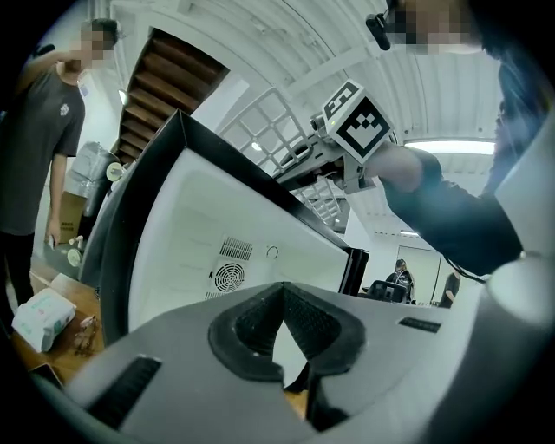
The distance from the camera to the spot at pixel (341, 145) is 5.2 inches.
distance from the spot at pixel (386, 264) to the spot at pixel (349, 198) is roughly 139.5 inches
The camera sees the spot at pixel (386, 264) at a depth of 157.5 inches.
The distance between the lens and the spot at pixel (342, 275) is 12.6 inches.
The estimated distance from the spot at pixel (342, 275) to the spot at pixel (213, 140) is 15.2 inches.
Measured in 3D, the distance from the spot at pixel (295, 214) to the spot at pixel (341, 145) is 3.9 inches.
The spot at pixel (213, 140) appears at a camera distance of 3.2 inches.
